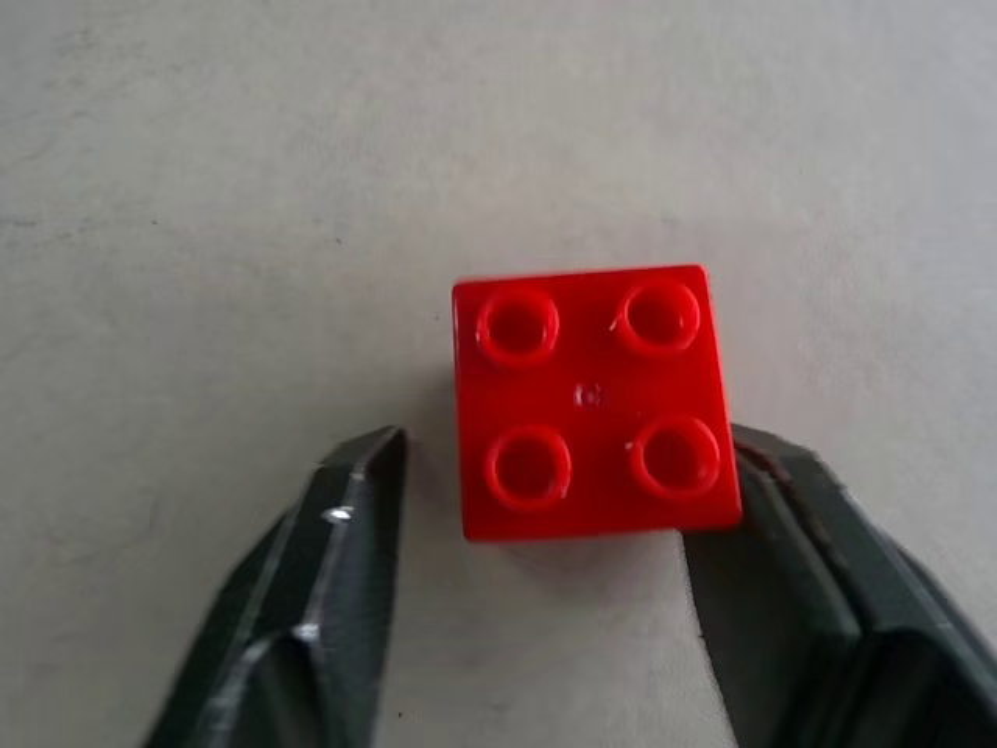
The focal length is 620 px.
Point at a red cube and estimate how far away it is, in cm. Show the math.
Pixel: (594, 421)
Edges: (459, 412), (723, 395)
Span in the image = √((723 − 459)² + (412 − 395)²) = 265 px
Physical span ≈ 3.2 cm
Distance from the camera = focal length × physical span / span in the image = 620 × 3.2 / 265 = 7.5 cm
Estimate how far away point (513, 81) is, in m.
0.121
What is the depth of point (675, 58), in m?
0.121
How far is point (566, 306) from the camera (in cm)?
7.6
